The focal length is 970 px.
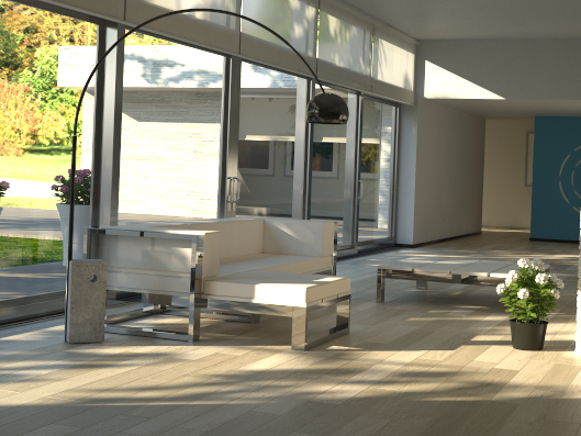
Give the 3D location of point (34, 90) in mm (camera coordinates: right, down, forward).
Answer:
(-1686, -845, 6522)

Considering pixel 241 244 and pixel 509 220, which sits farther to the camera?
pixel 509 220

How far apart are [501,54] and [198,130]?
21.8ft

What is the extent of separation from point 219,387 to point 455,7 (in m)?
7.62

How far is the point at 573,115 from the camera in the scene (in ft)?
53.7

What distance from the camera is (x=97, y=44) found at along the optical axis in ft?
23.4

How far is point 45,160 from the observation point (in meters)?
6.67

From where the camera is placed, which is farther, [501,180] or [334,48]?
[501,180]

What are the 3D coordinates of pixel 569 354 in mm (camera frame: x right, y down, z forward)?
(1697, 829, 5872)

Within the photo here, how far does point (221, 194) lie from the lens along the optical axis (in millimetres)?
8835

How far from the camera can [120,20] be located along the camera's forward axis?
7.07m

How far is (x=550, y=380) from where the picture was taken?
5.08 m

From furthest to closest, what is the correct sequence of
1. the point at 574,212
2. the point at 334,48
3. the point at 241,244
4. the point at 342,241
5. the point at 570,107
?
the point at 574,212, the point at 570,107, the point at 342,241, the point at 334,48, the point at 241,244

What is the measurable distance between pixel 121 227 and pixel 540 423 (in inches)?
121

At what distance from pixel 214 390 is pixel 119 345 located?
49.9 inches

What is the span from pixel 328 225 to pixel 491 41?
682cm

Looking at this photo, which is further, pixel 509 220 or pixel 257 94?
pixel 509 220

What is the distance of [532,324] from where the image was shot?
19.4 feet

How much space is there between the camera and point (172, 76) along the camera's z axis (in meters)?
7.95

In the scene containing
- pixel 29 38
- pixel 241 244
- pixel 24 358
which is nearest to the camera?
pixel 24 358

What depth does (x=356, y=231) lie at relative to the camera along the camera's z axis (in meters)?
12.4

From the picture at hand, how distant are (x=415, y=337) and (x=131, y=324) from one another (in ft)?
6.12

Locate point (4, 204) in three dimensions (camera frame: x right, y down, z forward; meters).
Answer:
(-1.81, -0.09, 6.33)
